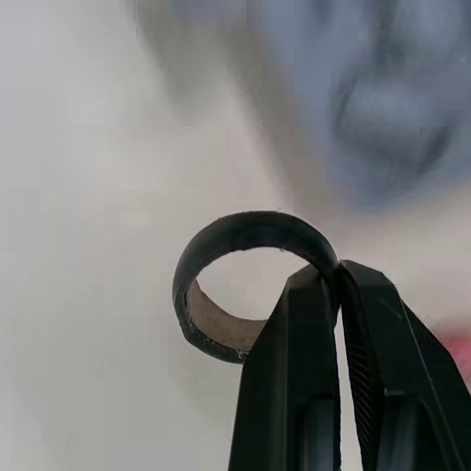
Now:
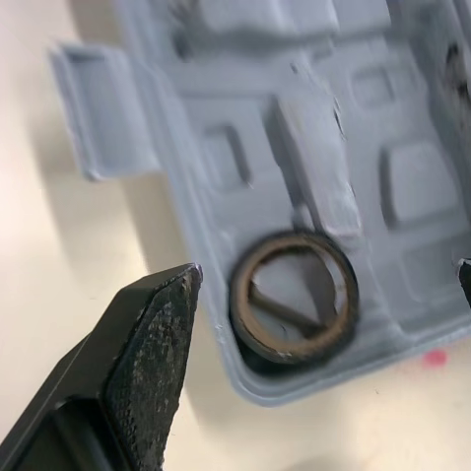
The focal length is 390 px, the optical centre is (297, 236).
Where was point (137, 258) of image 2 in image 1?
[244, 123]
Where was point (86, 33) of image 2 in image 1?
out of view
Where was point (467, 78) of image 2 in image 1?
out of view
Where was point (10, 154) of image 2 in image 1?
[126, 45]
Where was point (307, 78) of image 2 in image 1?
out of view
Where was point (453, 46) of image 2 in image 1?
out of view
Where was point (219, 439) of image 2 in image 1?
hidden
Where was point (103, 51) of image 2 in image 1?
out of view
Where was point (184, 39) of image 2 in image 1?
out of view
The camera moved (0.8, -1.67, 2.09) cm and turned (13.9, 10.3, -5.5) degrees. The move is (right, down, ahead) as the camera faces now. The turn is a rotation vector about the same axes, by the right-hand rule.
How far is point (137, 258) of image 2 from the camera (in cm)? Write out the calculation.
Match in image 1: (244, 123)
Lens distortion: small
Without the rotation = (244, 123) rotated by (-13.9, -10.3, 5.5) degrees = (180, 210)
Parallax in y = 210 - 258 = -48 px
Pixels from centre = 210 - 236 = -26 px
Depth = (focal length · move down - pixels from centre · move ahead) / parallax = (390 · (-1.67) - (-26) · 2.09) / (-48) = (-651.3 - (-54.34)) / (-48) = -596.96 / (-48) = 12.4 cm
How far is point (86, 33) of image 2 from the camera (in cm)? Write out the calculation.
Match in image 1: out of view, so can't triangulate
Depth ≈ 12.6 cm
